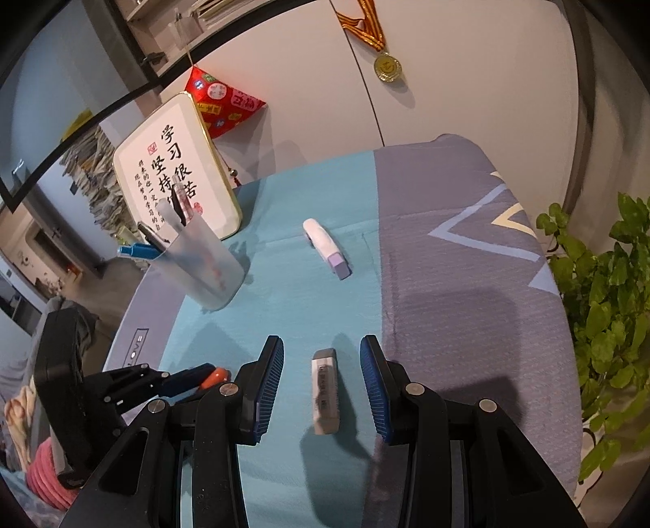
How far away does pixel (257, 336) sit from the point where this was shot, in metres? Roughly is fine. 0.22 m.
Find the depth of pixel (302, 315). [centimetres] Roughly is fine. 21 cm.
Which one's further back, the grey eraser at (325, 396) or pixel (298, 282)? Pixel (298, 282).
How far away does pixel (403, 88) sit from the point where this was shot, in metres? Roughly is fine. 0.39 m.
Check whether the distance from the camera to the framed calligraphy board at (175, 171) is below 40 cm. Yes.
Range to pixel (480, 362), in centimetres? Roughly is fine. 14 cm.
